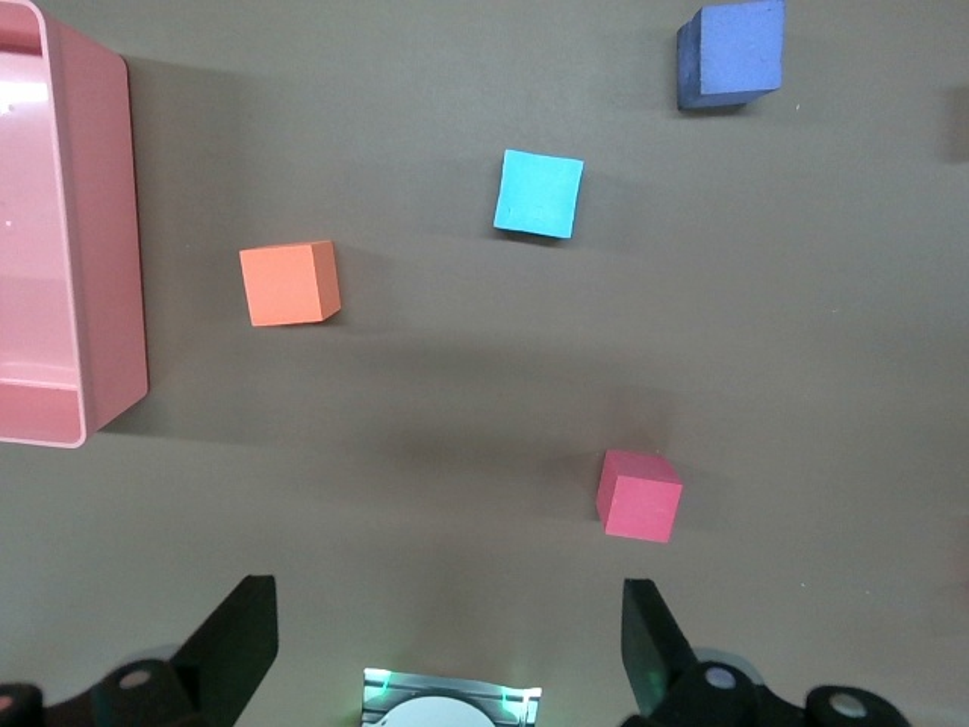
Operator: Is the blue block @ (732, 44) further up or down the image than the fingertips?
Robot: up
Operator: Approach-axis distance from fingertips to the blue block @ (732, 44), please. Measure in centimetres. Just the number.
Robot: 28.1
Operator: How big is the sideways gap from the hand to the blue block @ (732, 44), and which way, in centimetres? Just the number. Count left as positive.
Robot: -18.5
